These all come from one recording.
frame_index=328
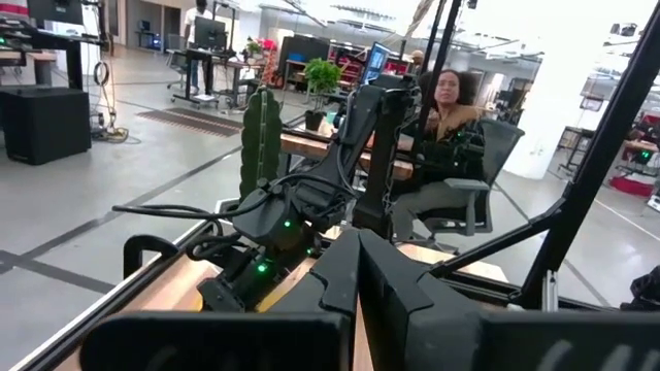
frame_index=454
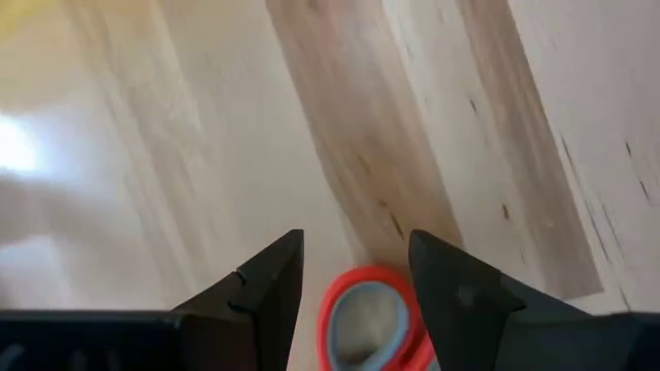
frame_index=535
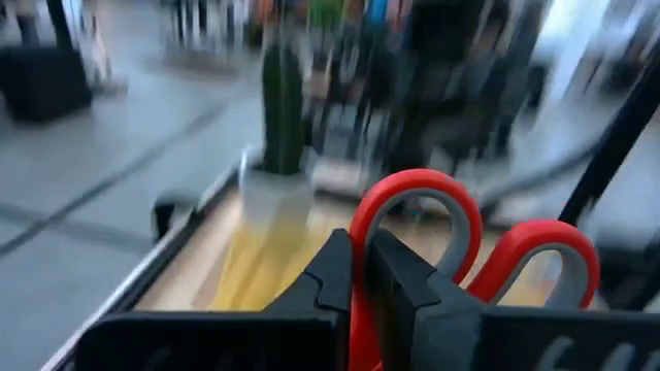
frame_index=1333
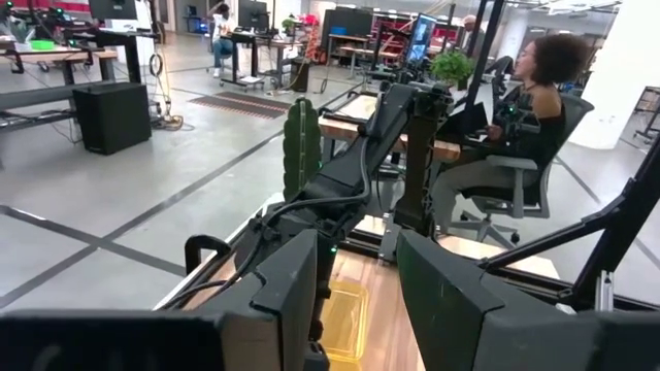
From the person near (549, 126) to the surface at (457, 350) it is 1.74 meters.
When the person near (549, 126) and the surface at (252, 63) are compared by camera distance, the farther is the surface at (252, 63).
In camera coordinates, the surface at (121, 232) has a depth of 2.09 meters.
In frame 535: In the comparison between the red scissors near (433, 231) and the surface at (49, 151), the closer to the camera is the red scissors near (433, 231).
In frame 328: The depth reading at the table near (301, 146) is 1.74 meters.
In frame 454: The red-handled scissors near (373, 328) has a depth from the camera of 0.14 meters.
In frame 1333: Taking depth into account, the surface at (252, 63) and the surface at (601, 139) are 5.35 meters apart.
